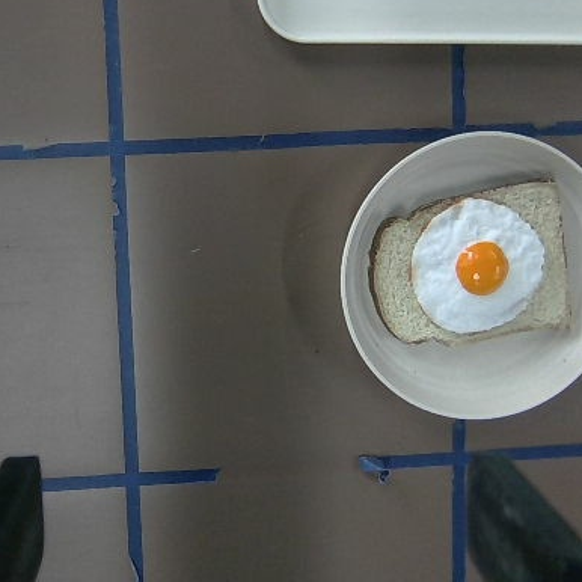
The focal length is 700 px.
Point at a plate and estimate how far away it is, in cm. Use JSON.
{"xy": [496, 377], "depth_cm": 50.1}
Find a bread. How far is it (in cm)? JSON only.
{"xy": [532, 198], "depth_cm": 48.0}
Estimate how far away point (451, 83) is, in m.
0.490
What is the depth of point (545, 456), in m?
0.519
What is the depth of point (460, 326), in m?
0.480
